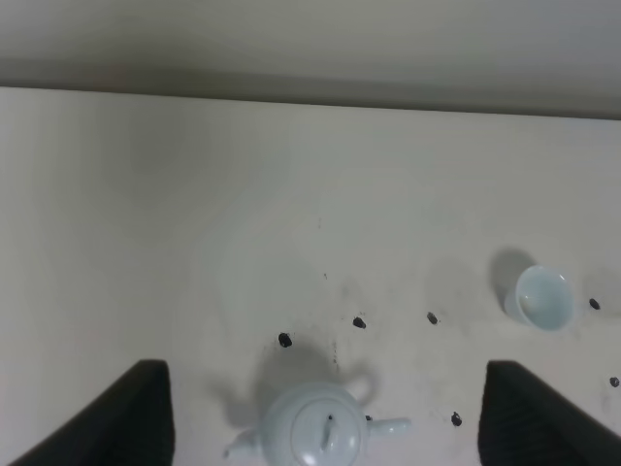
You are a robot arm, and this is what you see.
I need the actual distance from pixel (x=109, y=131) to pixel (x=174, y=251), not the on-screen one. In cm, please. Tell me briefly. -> I'd say 10.9 centimetres.
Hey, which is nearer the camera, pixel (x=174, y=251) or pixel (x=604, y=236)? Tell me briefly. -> pixel (x=174, y=251)
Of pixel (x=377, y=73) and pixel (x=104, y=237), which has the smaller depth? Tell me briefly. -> Pixel (x=104, y=237) is in front.
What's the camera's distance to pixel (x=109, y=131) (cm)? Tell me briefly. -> 46.6 centimetres.
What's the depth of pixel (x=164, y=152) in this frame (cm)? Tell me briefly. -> Somewhere near 47.5 centimetres.
